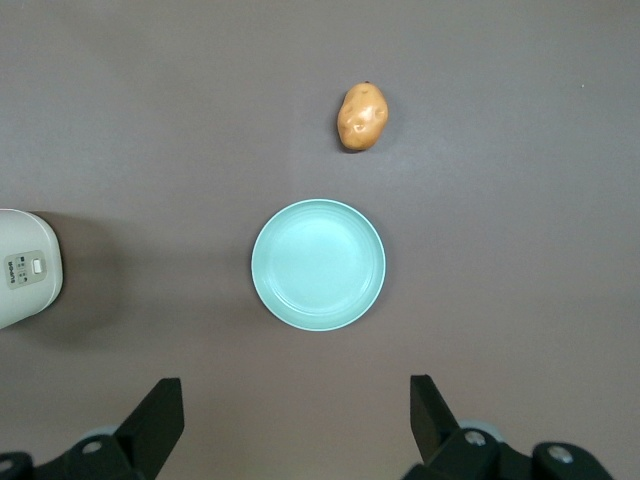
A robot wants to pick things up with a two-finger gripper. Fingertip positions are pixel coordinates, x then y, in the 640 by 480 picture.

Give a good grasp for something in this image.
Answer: [[333, 106], [389, 130]]

